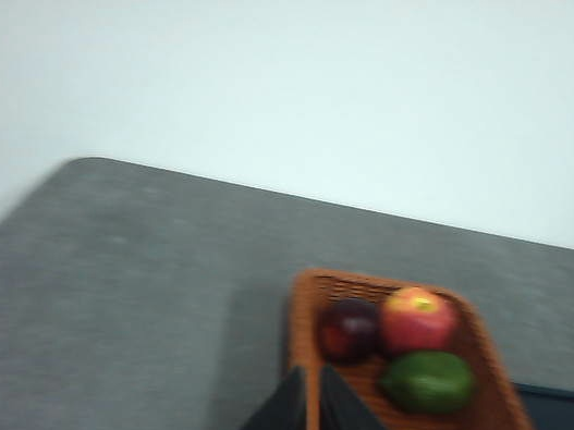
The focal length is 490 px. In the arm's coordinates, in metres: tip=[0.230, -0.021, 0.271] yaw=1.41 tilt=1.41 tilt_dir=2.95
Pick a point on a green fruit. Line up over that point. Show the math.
Green fruit: pixel (431, 381)
Going straight down, the gripper lands: below the image
Error right in the image ≈ 0.143 m
Error up in the image ≈ 0.225 m
Image right, in the arm's axes = (cos(yaw), sin(yaw)) = (cos(1.41), sin(1.41)) = (0.160, 0.987)
Image up, in the arm's axes = (-sin(yaw), cos(yaw)) = (-0.987, 0.160)
Move = error right × image right + error up × image up = 0.143 × (0.160, 0.987) + 0.225 × (-0.987, 0.160) = (-0.199, 0.177) m
Goal = tip + move = (0.230, -0.021) + (-0.199, 0.177) = (0.031, 0.156) m
Length of the move = √((-0.199)² + 0.177²) = 0.266 m
Already lined up (within 0.02 m)? 0.266 ≥ 0.02, so no
